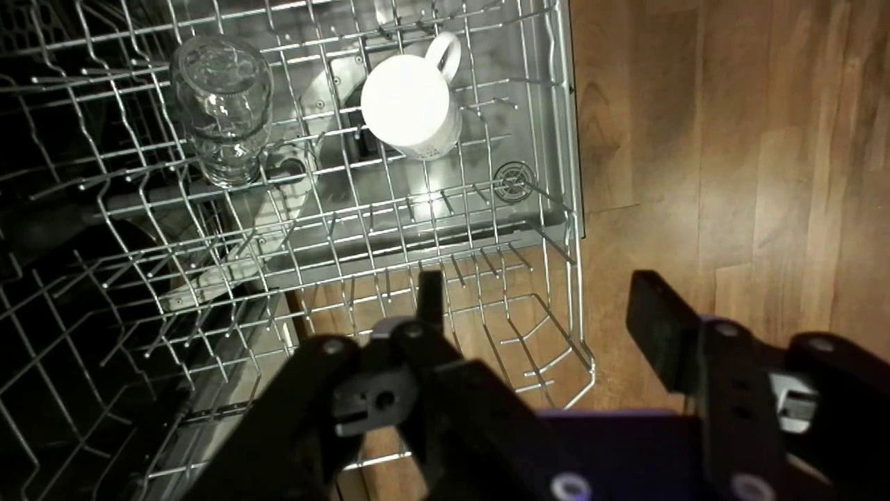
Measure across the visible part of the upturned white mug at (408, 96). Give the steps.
True span ≈ 8.3 cm
Opposite edges: (361, 98), (453, 96)
Span in the image = √((453 - 361)² + (98 - 96)²) = 92 px
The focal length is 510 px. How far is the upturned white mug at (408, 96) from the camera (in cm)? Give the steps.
Distance from the camera = focal length × true span / span in the image = 510 × 8.3 / 92 = 46.0 cm
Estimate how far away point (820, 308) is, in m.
1.397
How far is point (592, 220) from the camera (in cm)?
125.6
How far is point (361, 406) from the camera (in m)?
0.115
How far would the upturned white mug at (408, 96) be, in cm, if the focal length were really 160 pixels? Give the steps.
Distance from the camera = focal length × true span / span in the image = 160 × 8.3 / 92 = 14.4 cm
